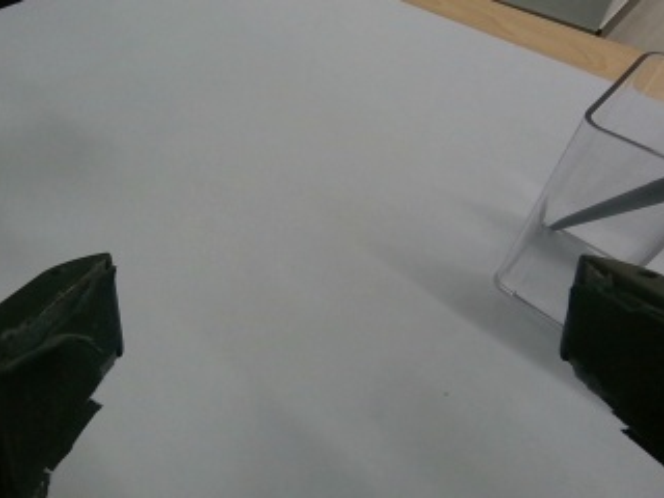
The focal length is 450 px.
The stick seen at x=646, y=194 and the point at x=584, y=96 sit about twenty-two centimetres from each other.
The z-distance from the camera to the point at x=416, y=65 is thirty-six centimetres.
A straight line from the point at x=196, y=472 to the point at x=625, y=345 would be sixteen centimetres long.
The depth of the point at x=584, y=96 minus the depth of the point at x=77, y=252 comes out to ten centimetres.
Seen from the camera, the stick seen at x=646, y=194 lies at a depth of sixteen centimetres.
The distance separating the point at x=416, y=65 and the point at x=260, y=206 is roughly nineteen centimetres.
